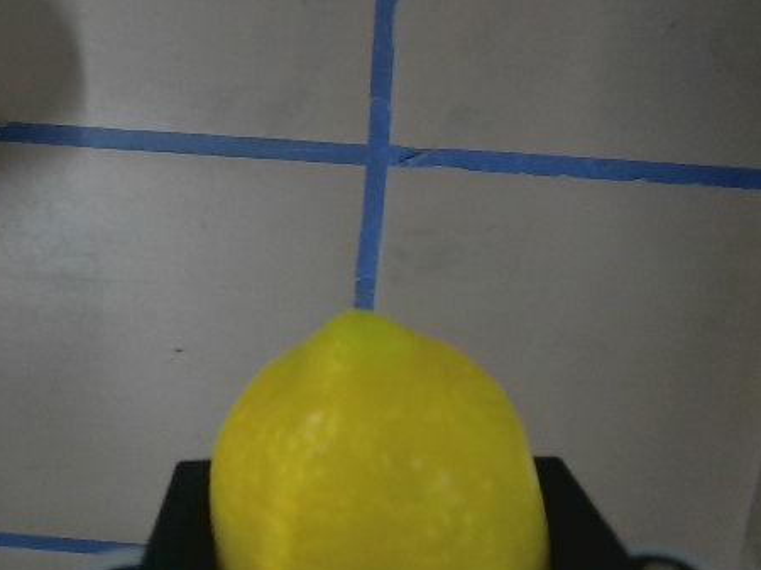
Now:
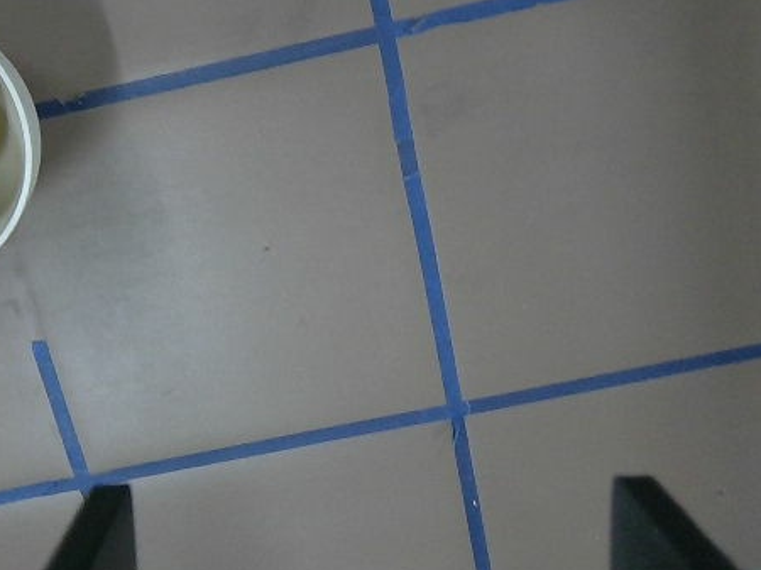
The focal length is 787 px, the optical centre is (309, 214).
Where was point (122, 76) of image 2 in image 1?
[57, 118]
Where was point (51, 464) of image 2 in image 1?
out of view
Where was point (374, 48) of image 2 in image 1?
[360, 169]
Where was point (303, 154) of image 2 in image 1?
[246, 261]
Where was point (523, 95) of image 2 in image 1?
[513, 267]
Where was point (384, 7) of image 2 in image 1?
[384, 127]
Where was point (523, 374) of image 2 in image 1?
hidden
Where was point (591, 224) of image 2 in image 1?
[546, 421]
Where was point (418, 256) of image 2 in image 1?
hidden
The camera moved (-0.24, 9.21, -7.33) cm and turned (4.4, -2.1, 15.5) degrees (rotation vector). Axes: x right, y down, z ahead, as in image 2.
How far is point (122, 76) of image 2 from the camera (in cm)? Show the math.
Match in image 1: (57, 118)
Lens distortion: small
With the camera's turn undone = (57, 118) rotated by (-4.4, 2.1, -15.5) degrees = (81, 245)
Disparity in y = 245 - 76 = 169 px
Pixels from centre = 245 - 214 = 31 px
Depth = (focal length * move down - pixels from centre * move ahead) / disparity = (787 * 9.21 - 31 * (-7.33)) / 169 = (7248.27 - (-227.23)) / 169 = 7475.5 / 169 = 44.2 cm
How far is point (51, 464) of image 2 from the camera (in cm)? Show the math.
Match in image 1: out of view, so can't triangulate
Depth: about 50.7 cm
